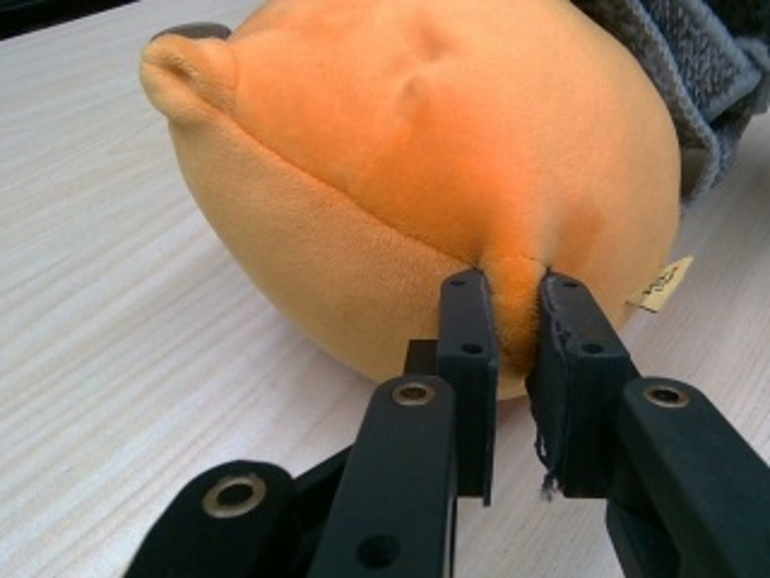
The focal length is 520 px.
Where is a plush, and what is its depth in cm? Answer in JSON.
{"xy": [424, 138], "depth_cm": 11.4}
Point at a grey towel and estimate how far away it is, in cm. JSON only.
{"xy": [711, 44], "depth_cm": 16.2}
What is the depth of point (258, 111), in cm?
9.9
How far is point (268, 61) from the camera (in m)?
0.099
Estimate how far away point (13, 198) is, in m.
0.223
